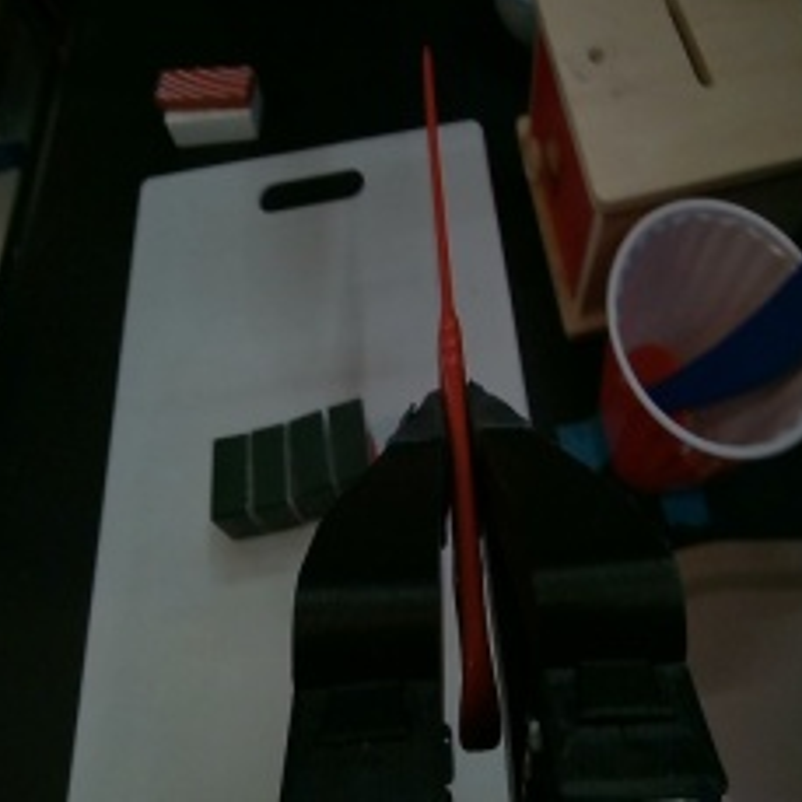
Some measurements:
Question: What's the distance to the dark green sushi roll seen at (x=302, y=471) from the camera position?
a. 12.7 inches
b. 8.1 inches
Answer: a. 12.7 inches

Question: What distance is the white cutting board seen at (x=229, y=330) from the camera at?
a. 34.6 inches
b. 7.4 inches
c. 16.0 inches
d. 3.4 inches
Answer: c. 16.0 inches

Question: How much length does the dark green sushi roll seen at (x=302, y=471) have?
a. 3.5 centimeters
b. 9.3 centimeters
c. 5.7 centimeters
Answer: b. 9.3 centimeters

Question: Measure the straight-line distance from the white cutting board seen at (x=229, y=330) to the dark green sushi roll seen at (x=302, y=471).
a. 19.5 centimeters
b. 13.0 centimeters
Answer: b. 13.0 centimeters

